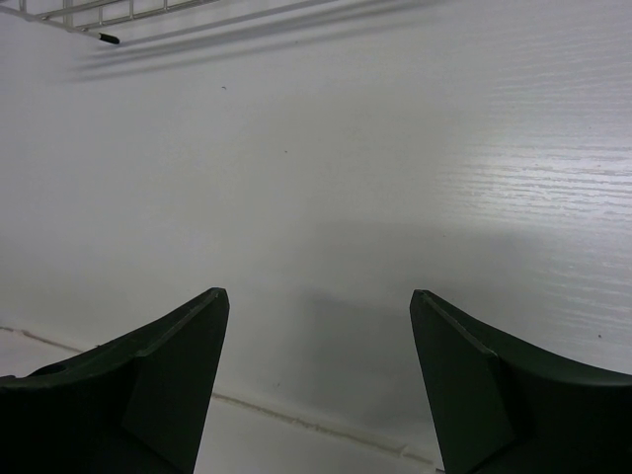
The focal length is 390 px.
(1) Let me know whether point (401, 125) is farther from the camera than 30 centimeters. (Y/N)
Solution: N
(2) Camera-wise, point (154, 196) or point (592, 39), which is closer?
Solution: Point (592, 39) is closer.
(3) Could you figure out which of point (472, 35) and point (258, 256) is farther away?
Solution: Point (258, 256), it's more distant.
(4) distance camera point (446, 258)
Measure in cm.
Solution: The camera is 19.8 centimeters from point (446, 258).
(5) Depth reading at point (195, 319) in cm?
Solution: Its depth is about 11.2 centimeters.
